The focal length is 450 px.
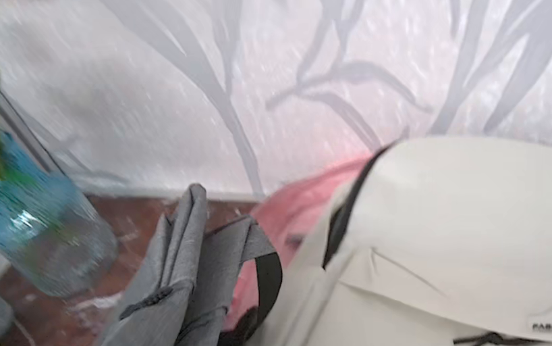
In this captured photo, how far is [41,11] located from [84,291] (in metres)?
0.34

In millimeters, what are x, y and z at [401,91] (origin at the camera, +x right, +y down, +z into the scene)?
(151, -87, 546)

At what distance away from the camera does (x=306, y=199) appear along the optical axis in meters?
0.58

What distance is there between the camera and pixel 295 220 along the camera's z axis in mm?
563

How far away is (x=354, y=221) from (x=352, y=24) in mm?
199

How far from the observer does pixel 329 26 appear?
0.53 metres

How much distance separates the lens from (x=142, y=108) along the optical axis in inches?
28.05

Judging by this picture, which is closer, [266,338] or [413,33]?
[266,338]

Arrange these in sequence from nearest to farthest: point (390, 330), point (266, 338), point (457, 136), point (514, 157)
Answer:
point (390, 330)
point (266, 338)
point (514, 157)
point (457, 136)

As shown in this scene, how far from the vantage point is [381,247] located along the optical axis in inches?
18.75

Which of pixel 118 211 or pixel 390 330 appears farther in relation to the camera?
pixel 118 211

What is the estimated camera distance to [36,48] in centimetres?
71.1

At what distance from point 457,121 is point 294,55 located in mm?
207

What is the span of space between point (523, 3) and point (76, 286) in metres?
0.64

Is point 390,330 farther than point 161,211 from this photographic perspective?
No

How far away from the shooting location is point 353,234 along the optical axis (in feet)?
1.62

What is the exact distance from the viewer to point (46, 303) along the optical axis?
0.67 m

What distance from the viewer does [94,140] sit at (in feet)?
2.62

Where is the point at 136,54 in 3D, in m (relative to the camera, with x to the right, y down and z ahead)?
(-0.175, -0.137, 0.655)

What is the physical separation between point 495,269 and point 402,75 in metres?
0.23

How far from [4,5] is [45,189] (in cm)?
23.3

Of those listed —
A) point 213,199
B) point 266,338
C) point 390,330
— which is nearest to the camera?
point 390,330

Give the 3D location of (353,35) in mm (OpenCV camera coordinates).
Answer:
(90, -138, 527)
